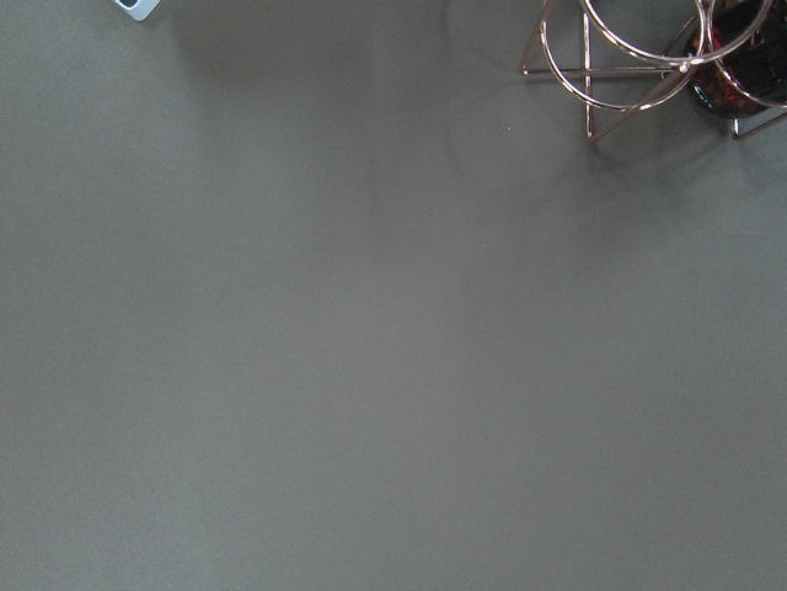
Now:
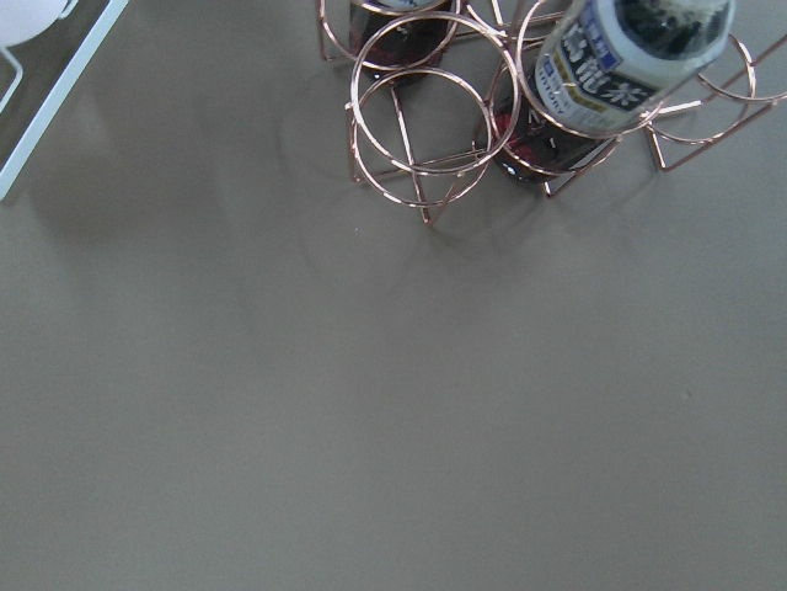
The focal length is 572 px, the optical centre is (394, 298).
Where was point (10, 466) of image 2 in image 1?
[106, 295]
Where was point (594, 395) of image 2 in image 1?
[730, 369]
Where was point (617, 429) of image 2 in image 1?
[747, 411]
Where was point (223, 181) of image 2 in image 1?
[377, 45]
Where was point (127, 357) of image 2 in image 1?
[241, 212]
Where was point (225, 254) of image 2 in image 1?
[363, 125]
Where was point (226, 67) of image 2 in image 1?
out of view
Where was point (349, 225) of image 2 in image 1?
[503, 122]
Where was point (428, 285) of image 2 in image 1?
[575, 206]
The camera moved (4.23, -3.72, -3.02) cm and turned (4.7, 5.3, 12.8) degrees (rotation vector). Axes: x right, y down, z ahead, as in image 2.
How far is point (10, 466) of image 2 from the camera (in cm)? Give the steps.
In image 1: (106, 295)
Lens distortion: small
Corrected for the turn = (106, 295) rotated by (-4.7, -5.3, -12.8) degrees = (46, 417)
Parallax in y = 417 − 466 = -49 px
Pixels from centre = 417 − 298 = 119 px
Depth = (focal length × move down − pixels from centre × move ahead) / parallax = (572 × (-3.72) − 119 × (-3.02)) / (-49) = (-2127.84 − (-359.38)) / (-49) = -1768.46 / (-49) = 36.1 cm
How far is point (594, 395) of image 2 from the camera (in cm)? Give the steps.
In image 1: (730, 369)
Lens distortion: small
Corrected for the turn = (730, 369) rotated by (-4.7, -5.3, -12.8) degrees = (677, 344)
Parallax in x = 677 − 594 = 83 px
Pixels from centre = 677 − 394 = 283 px
Depth = (focal length × move right − pixels from centre × move ahead) / parallax = (572 × 4.23 − 283 × (-3.02)) / 83 = (2419.56 − (-854.66)) / 83 = 3274.22 / 83 = 39.4 cm
